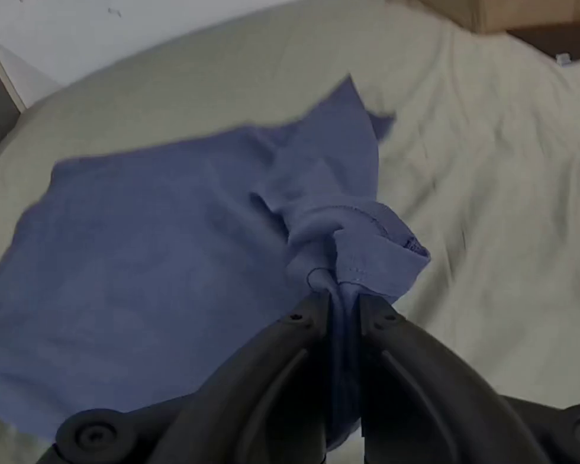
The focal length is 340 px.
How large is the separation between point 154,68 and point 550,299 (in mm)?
929

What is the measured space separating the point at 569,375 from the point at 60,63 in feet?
5.018

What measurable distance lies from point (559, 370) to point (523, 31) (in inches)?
23.84

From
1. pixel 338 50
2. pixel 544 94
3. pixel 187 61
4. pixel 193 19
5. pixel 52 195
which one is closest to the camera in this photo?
pixel 544 94

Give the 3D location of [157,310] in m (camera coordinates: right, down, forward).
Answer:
(-0.123, 0.076, 0.299)

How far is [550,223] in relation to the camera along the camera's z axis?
0.762 ft

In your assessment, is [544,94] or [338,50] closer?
[544,94]

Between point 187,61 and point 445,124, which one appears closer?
point 445,124

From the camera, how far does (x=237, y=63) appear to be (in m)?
0.623

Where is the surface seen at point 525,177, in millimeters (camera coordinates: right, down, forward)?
(226, -43, 268)

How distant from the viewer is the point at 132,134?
21.35 inches

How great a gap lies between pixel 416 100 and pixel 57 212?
0.542m

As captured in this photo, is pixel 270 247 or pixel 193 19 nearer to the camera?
pixel 270 247

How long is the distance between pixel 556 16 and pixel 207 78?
0.739m

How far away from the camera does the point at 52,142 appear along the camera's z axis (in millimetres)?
659

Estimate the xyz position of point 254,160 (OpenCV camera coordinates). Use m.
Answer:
(-0.042, -0.082, 0.387)

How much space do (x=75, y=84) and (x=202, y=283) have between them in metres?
1.120

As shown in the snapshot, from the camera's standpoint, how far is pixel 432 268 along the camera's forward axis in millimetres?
249

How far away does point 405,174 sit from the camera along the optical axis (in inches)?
12.47

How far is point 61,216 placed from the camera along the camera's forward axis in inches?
17.07

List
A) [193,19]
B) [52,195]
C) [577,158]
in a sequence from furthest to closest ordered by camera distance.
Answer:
[193,19] > [52,195] > [577,158]

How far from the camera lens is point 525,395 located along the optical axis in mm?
169

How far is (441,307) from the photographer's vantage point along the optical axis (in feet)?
0.748
